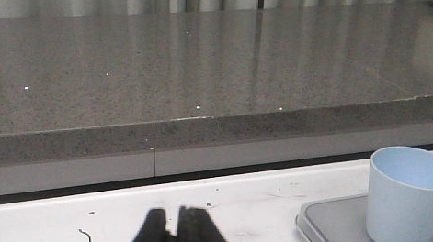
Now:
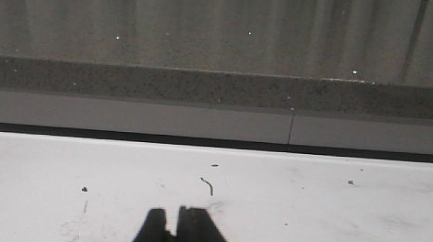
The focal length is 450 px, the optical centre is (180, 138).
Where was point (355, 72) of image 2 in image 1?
[199, 108]
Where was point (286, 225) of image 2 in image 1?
out of view
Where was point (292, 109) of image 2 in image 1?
[152, 148]
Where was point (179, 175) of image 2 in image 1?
[58, 231]
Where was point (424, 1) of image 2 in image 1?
[259, 10]
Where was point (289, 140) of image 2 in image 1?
[155, 173]
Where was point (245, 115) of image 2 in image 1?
[112, 160]
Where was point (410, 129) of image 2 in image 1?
[250, 147]
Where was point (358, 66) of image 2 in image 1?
[201, 99]
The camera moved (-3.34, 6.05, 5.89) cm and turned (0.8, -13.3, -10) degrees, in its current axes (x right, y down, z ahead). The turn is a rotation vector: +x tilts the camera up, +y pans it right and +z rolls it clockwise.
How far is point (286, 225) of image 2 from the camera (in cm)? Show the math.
Same point in image 1: out of view, so can't triangulate
Depth by eye: about 41.4 cm
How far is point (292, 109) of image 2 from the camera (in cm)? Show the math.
Same point in image 1: (152, 148)
Lens distortion: small
Corrected for the turn = (152, 148) rotated by (-0.8, 13.3, 10) degrees = (255, 159)
Shift in y = 159 - 109 = 50 px
Pixels from centre = 159 - 138 = 21 px
Depth = (focal length * move down - pixels from centre * move ahead) / shift = (450 * 6.05 - 21 * 5.89) / 50 = (2722.5 - 123.69) / 50 = 2598.81 / 50 = 52.0 cm
